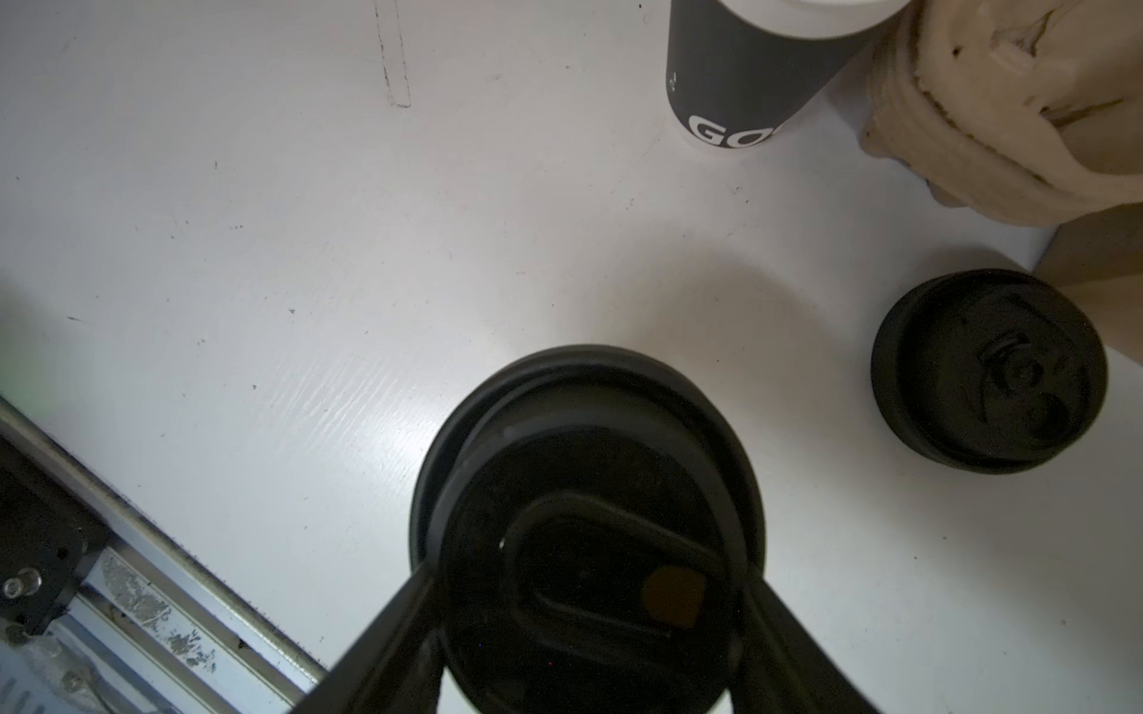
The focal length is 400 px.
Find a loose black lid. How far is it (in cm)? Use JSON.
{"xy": [989, 371], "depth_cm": 17.3}
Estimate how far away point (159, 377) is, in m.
0.223
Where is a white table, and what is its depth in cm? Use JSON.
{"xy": [248, 247], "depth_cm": 22.1}
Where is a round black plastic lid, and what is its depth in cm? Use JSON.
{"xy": [581, 495], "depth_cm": 8.3}
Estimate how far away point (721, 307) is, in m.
0.206
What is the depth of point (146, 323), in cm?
22.4
